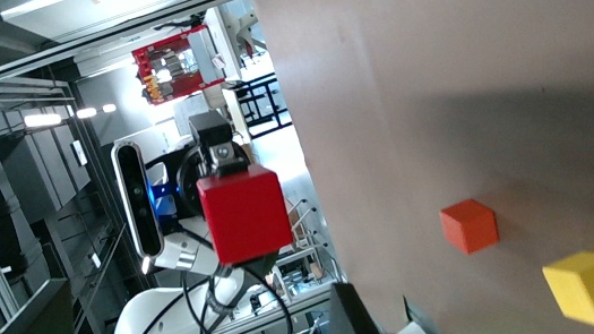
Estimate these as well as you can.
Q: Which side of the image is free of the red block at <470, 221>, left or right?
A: left
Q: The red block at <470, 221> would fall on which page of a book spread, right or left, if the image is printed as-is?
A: right
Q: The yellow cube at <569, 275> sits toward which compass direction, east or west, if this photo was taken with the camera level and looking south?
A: west
